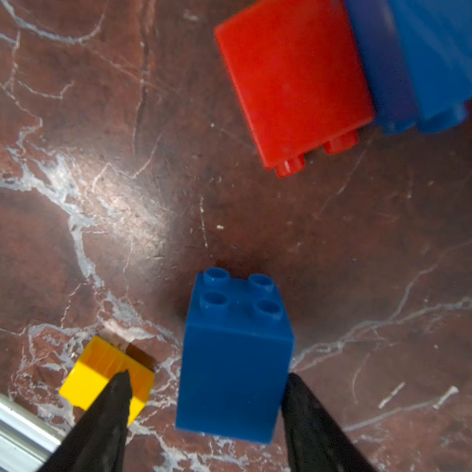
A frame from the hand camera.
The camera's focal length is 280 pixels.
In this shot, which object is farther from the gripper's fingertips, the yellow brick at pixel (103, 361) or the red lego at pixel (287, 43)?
the red lego
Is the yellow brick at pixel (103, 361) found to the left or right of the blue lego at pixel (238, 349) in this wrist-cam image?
left
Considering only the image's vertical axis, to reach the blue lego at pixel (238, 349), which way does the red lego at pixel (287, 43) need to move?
down
